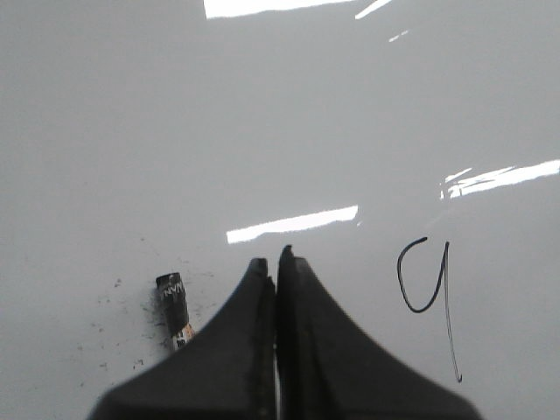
**Quick sanity check: point (282,38) more than 1000 mm out from the camera? Write 1 for yes and 0 for no.**
0

**I'd like the distance from the camera to point (106,185).**
Maybe 382 mm.

**Need depth of point (38,38) from the camera.**
Depth: 382 mm.

**How much distance separates the camera from point (511,264)?**
That's 438 mm.

**How far does point (31,24) lie from the point of view of this shot?**
Its depth is about 382 mm.

